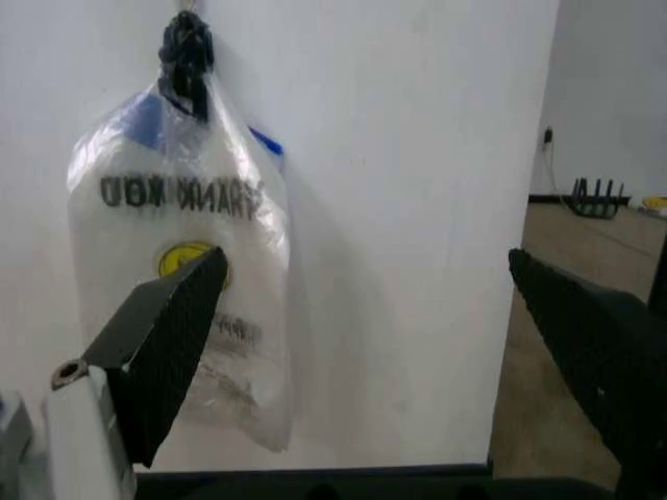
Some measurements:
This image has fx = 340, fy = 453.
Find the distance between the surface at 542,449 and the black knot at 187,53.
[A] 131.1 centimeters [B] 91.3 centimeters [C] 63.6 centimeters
[B] 91.3 centimeters
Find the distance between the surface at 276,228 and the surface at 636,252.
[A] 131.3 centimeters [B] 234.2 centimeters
[B] 234.2 centimeters
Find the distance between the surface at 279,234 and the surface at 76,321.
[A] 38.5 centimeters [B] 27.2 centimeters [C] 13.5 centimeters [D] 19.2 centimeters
[A] 38.5 centimeters
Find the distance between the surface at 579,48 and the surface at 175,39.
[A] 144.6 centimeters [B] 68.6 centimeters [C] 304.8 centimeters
[C] 304.8 centimeters
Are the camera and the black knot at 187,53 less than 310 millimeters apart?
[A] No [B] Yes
[A] No
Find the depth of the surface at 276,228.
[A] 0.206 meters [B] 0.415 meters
[B] 0.415 meters
